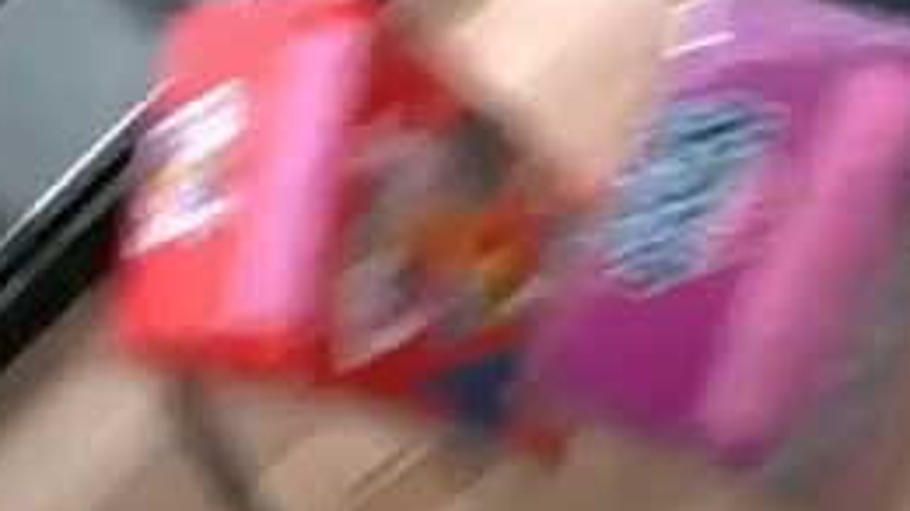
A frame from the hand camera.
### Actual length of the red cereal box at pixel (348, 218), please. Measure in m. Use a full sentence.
The physical length of the red cereal box at pixel (348, 218) comes to roughly 0.095 meters.

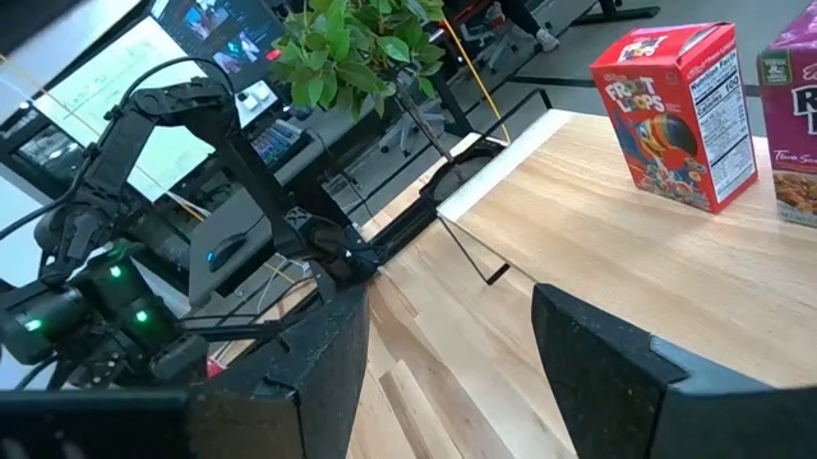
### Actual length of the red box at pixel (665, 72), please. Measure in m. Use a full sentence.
The physical length of the red box at pixel (665, 72) comes to roughly 0.125 meters.

